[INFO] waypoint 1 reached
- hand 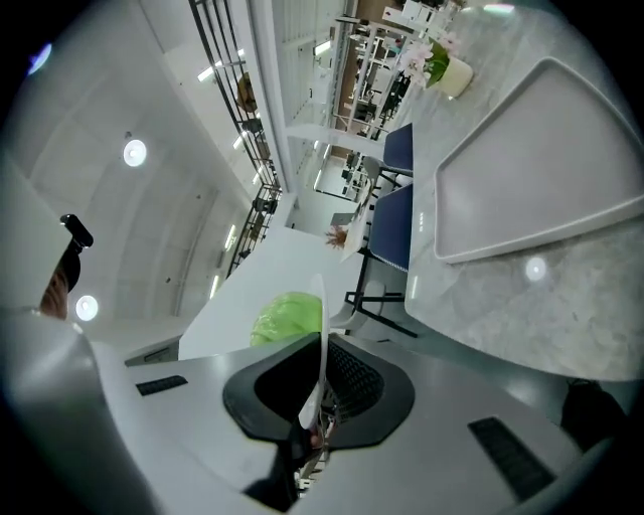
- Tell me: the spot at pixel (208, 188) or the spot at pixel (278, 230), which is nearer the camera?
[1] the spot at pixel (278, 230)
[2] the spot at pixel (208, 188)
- [1] the spot at pixel (278, 230)
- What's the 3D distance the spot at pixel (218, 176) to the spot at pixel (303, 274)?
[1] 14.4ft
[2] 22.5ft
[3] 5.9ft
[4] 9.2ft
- [1] 14.4ft
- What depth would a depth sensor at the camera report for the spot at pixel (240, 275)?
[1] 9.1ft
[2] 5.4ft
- [1] 9.1ft
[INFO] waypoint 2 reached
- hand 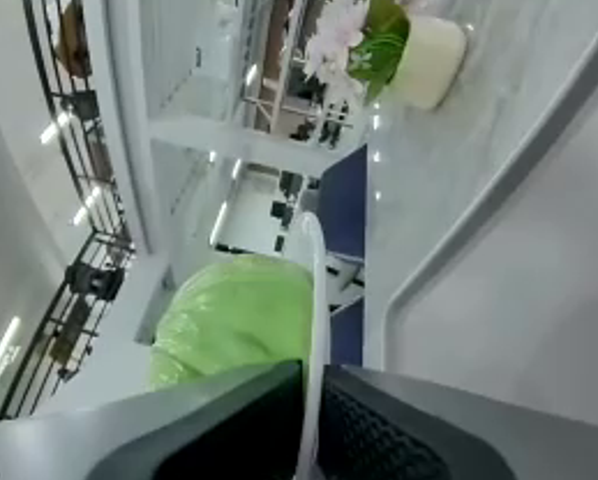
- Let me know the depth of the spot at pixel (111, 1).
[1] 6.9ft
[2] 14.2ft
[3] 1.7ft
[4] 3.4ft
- [1] 6.9ft
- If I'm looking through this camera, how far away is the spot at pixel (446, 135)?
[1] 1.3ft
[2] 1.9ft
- [1] 1.3ft
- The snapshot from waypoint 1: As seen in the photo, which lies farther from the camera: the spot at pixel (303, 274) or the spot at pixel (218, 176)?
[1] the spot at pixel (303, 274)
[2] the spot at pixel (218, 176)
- [2] the spot at pixel (218, 176)
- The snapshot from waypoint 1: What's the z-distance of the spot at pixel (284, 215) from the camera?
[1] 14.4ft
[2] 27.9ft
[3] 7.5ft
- [1] 14.4ft
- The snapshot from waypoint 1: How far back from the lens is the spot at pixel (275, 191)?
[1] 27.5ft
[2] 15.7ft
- [2] 15.7ft
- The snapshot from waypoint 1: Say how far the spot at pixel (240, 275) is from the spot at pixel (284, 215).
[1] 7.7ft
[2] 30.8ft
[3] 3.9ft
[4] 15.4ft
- [1] 7.7ft
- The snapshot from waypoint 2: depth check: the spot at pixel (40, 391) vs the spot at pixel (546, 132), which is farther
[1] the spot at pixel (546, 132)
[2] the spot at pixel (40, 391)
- [2] the spot at pixel (40, 391)
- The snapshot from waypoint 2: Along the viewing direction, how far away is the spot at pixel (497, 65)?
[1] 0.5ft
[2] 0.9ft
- [2] 0.9ft
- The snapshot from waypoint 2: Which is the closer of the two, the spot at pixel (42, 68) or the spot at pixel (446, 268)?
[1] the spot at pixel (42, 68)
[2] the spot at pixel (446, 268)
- [2] the spot at pixel (446, 268)
